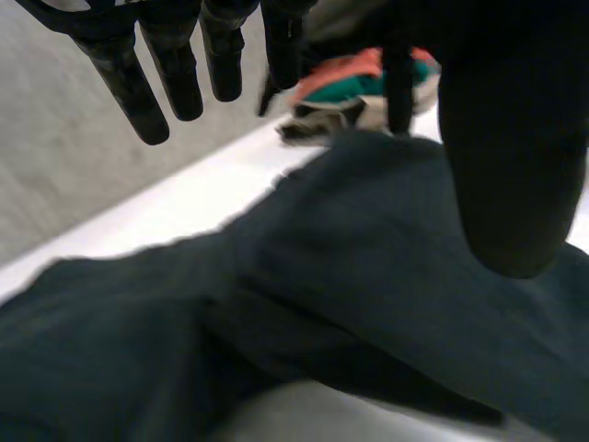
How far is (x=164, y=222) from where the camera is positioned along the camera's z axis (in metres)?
0.561

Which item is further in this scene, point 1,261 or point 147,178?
point 147,178

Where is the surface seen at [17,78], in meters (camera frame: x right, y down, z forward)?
(-0.458, -0.240, 0.591)

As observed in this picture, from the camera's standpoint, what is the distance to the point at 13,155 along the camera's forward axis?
23.65 inches

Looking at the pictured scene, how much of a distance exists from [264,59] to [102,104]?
41.8 cm

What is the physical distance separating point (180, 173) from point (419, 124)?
1.665 feet

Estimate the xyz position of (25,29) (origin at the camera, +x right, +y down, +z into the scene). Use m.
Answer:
(-0.444, -0.321, 0.590)

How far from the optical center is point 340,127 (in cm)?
58.4

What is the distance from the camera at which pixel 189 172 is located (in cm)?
79.0

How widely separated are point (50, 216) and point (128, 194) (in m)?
0.143

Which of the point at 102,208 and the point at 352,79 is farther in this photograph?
the point at 102,208

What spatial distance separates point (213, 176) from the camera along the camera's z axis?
69.5 cm

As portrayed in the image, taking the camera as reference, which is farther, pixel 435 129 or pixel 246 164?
pixel 246 164

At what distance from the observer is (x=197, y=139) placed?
822mm

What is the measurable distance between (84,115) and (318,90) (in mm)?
434

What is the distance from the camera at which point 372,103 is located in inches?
20.52

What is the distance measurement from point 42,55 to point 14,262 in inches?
14.15

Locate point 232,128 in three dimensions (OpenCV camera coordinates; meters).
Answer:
(-0.154, -0.233, 0.880)

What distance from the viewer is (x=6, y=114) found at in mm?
588

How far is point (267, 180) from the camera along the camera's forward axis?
22.37 inches

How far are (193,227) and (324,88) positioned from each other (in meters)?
0.312
